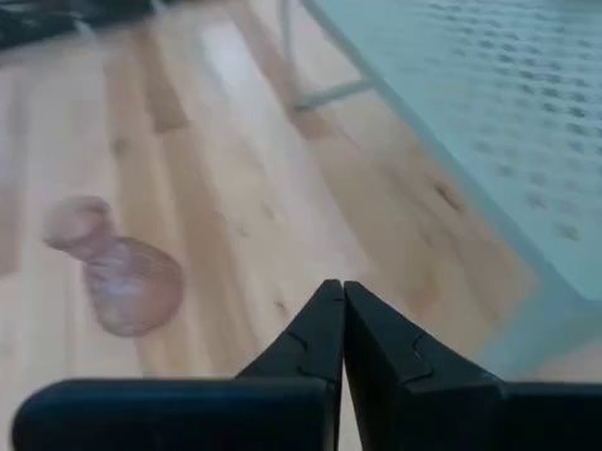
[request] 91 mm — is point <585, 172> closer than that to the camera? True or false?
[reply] False
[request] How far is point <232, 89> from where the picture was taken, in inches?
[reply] 17.2
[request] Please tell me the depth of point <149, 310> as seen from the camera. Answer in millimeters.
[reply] 288
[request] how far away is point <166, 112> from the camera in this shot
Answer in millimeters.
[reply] 427
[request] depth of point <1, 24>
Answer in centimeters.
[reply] 53.8
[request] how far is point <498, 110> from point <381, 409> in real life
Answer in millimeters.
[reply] 149
